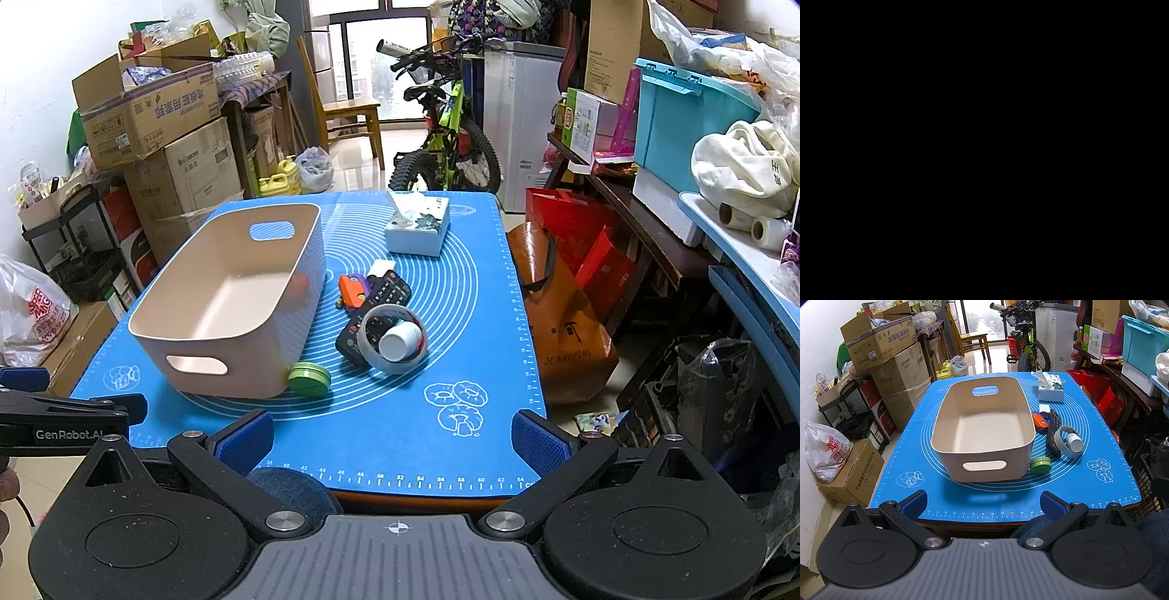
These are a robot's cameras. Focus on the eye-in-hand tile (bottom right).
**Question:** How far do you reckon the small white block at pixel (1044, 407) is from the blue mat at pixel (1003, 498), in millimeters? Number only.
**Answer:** 314

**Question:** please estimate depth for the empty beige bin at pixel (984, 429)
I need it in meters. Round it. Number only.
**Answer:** 0.49

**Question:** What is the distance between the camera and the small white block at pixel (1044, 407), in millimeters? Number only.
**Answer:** 498

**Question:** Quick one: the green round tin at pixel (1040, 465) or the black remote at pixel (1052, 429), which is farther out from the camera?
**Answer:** black remote

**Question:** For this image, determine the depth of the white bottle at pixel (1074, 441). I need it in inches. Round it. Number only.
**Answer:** 14

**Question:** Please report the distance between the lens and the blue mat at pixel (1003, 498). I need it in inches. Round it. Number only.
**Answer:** 14

